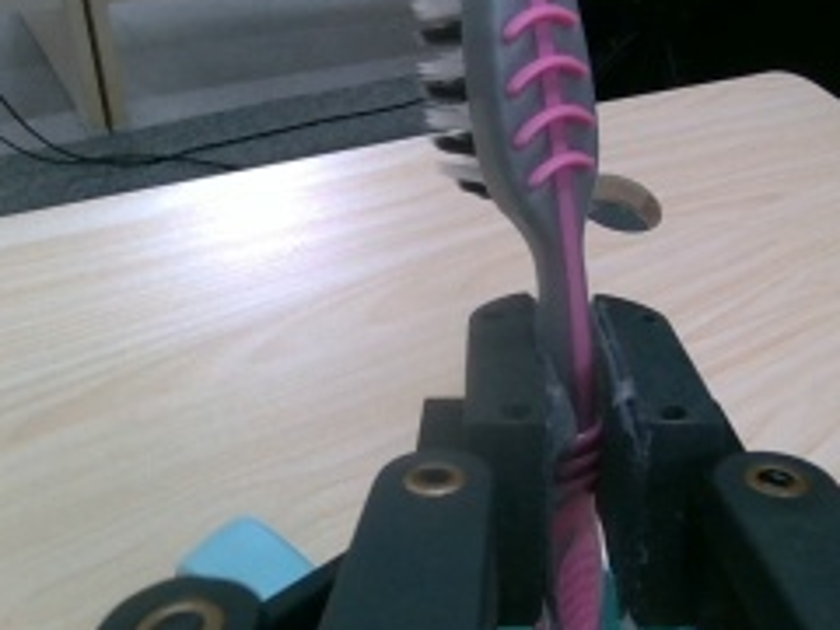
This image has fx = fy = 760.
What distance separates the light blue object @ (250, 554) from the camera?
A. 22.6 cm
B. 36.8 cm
A. 22.6 cm

